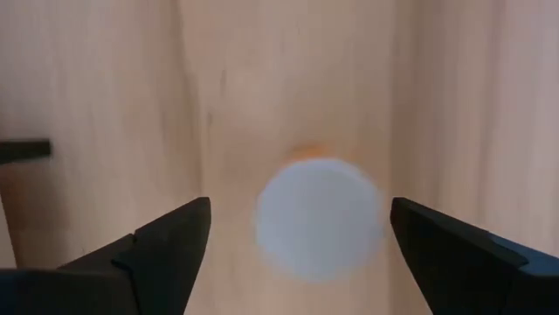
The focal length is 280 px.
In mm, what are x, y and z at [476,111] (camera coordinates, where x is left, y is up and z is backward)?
(-108, 26, -152)

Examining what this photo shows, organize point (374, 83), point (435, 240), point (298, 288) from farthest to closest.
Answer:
point (298, 288) → point (374, 83) → point (435, 240)

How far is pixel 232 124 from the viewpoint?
0.17 metres

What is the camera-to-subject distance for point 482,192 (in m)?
0.16

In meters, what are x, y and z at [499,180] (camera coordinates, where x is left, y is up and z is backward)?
(-0.125, -0.012, -0.157)

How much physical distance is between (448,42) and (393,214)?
103mm

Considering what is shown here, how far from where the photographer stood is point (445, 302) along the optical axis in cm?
7.8

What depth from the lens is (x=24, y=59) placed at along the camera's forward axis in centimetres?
17.1

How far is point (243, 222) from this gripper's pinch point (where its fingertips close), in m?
0.08

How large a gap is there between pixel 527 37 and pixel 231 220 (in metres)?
0.19

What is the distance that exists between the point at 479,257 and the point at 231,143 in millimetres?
131

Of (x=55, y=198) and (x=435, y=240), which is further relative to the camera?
(x=55, y=198)

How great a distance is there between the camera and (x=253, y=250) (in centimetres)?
17.9

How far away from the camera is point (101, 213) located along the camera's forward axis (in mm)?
183

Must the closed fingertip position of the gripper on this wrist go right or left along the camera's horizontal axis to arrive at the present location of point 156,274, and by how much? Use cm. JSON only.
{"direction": "left", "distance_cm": 4.0}

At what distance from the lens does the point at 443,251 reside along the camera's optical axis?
0.08 metres

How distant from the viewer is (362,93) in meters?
0.16

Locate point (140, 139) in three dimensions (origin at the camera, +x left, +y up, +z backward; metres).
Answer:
(0.084, 0.012, -0.172)

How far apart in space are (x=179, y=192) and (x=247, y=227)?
0.156 ft

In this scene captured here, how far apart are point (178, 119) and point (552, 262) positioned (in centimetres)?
16.6

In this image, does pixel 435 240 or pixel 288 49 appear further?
pixel 288 49

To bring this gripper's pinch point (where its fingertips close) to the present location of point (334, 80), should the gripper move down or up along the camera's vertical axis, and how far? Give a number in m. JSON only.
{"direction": "up", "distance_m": 0.062}

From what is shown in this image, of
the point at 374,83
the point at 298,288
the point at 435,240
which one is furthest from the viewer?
the point at 298,288

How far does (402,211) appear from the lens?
0.10m

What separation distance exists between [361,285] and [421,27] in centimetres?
15.2

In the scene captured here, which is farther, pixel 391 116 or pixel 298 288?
pixel 298 288

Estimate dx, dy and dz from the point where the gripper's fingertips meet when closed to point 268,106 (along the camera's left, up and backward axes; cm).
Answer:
(1.5, 4.9, -5.3)
